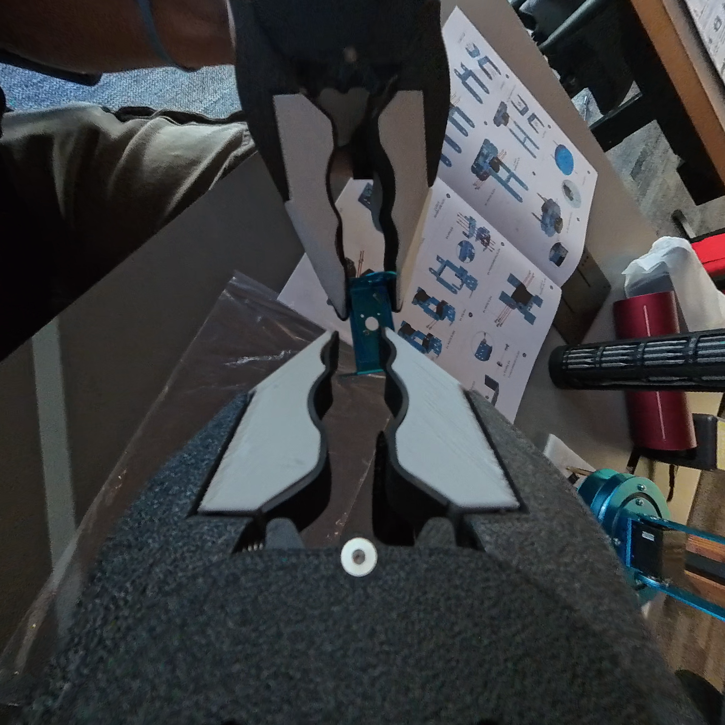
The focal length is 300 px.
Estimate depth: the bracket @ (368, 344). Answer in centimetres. 16.9 centimetres or so.
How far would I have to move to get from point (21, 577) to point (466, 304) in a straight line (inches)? They're about 15.7 inches apart.
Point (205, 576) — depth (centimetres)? Somewhere near 4.9 centimetres.
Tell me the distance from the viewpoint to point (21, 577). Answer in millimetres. I'd estimate 182 millimetres.
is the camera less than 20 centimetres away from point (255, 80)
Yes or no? yes
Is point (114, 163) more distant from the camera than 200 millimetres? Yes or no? yes
